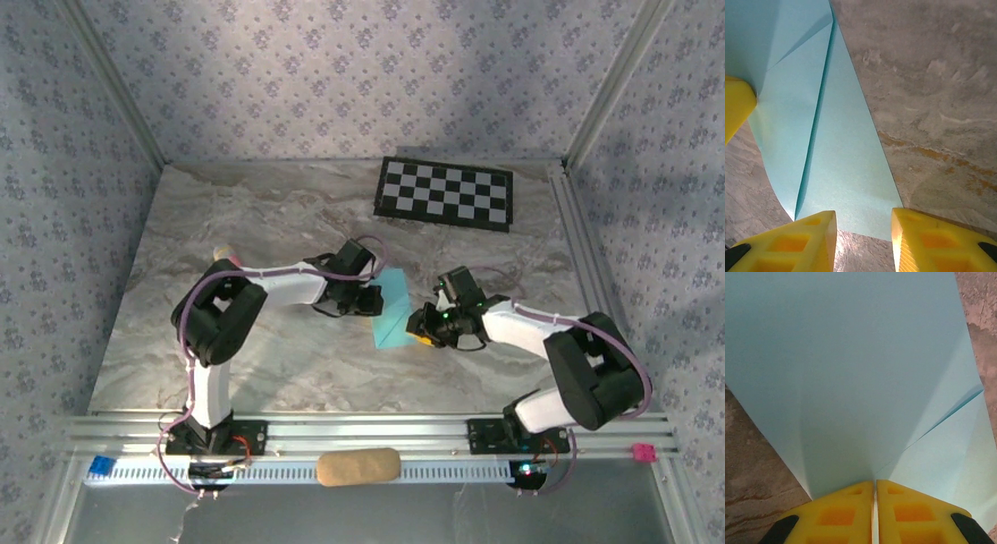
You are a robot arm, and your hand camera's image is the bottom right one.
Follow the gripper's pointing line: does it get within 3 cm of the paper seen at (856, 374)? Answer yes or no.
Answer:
No
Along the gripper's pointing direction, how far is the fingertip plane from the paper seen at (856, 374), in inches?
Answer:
0.4 in
